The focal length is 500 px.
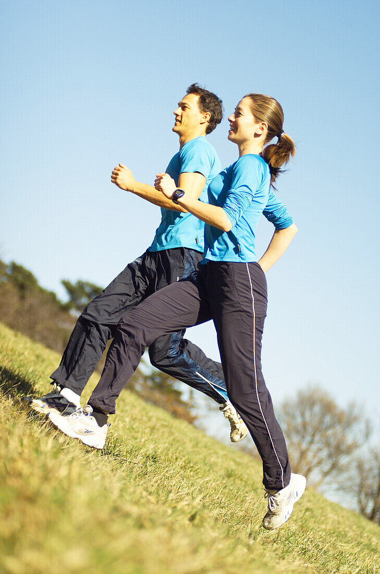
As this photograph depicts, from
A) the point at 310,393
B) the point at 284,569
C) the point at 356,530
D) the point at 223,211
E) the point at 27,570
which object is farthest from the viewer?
the point at 310,393

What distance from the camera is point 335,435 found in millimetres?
30953

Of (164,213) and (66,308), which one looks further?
(66,308)

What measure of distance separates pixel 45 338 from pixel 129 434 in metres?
32.4

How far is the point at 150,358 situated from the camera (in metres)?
4.00

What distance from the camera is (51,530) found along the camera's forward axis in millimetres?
1298

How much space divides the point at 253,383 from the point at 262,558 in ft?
3.68

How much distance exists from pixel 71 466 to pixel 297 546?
2098mm

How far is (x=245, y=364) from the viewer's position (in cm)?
315

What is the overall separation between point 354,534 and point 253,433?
3.33 m

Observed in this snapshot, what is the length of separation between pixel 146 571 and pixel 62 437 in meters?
1.75

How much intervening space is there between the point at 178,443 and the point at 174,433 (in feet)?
3.02

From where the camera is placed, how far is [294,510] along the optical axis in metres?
5.25

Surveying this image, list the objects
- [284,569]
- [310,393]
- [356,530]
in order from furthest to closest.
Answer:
[310,393]
[356,530]
[284,569]

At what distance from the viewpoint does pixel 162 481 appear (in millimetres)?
3246

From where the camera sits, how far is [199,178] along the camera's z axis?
393 centimetres

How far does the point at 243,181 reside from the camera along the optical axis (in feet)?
10.7

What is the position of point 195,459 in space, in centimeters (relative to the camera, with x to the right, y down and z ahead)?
(6, 183, 528)

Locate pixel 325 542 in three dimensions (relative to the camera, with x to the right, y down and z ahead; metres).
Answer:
(1.11, 2.09, 4.07)

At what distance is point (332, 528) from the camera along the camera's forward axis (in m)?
5.18

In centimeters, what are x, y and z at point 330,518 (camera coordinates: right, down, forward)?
(167, 274, 588)

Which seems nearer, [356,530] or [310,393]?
[356,530]

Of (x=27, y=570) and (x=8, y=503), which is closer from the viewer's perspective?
(x=27, y=570)
